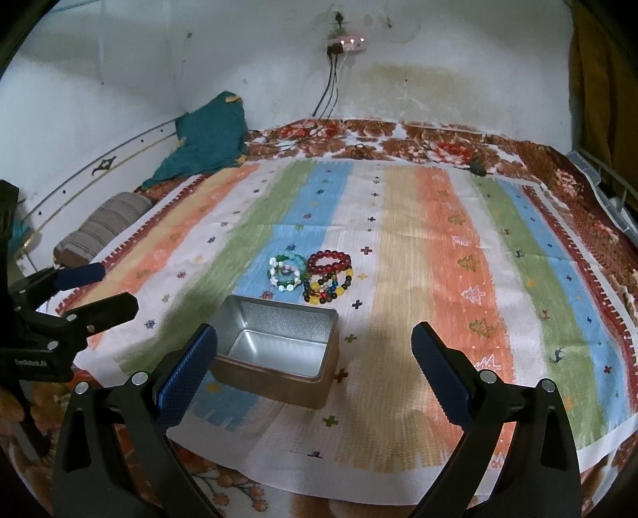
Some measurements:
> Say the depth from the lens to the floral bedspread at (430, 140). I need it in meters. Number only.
0.800
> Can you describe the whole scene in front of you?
I'm looking at a bed in the corner of a room with worn white walls, with a colourful cloth laid over its floral cover. A metal tin and a few beaded bracelets sit on the cloth, with dark gripper parts reaching in at the edges of my view. There are cushions to the left, and cables hang from a power strip or socket on the back wall.
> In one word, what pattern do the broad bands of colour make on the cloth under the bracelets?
Stripes
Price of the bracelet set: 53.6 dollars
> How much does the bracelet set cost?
The bracelet set costs 53.6 dollars.
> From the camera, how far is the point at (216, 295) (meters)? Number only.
0.378
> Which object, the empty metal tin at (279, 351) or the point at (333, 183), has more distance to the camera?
point at (333, 183)
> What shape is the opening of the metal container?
Rectangular, with rounded corners
